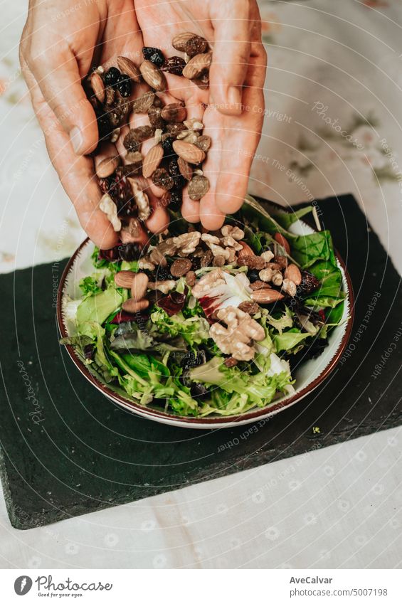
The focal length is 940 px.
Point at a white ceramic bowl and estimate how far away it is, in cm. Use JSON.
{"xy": [301, 375], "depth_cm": 63.4}
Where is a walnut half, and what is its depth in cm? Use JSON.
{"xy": [236, 333], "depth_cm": 61.4}
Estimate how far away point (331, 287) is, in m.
0.649
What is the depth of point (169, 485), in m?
0.653
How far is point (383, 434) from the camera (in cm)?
67.8
